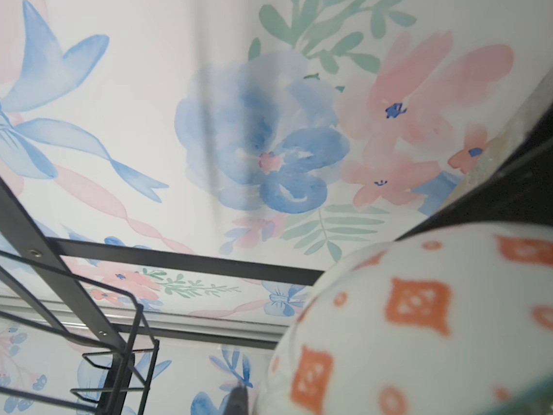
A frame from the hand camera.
Between the spot at (252, 84) and the spot at (332, 228), the one lying at greater depth is the spot at (332, 228).
The spot at (166, 293) sits 49.9 centimetres from the camera.
Weighing the spot at (281, 377) against the spot at (157, 398) for camera distance, the nearer is the spot at (281, 377).
